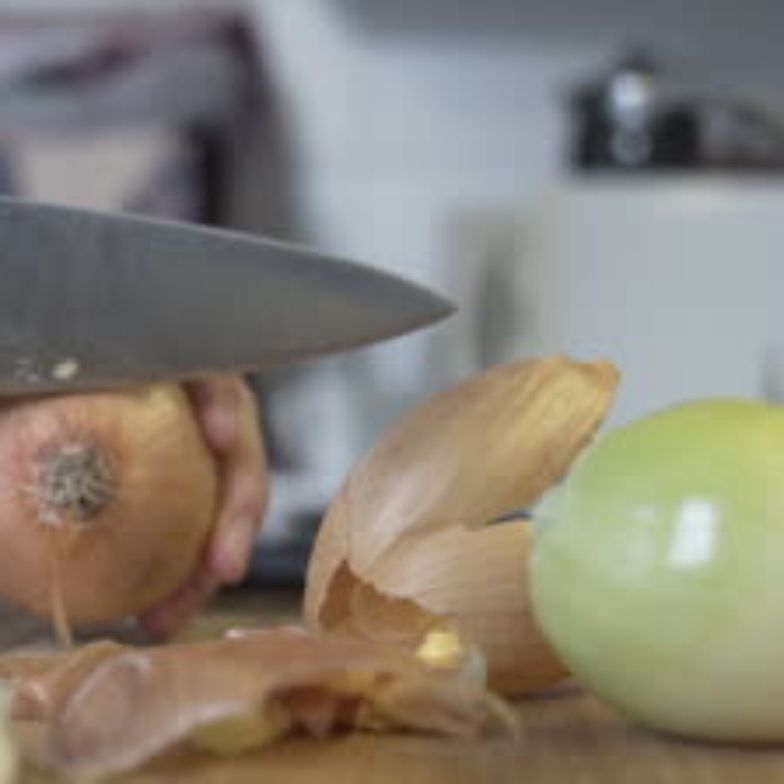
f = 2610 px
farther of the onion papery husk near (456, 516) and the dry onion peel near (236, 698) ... The onion papery husk.
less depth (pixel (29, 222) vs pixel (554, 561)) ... Pixel (554, 561).
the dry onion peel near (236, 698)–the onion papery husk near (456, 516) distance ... 10 centimeters.
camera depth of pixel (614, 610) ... 49 centimeters.
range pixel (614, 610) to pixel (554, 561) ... 2 centimeters.
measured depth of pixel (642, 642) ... 49 centimeters.
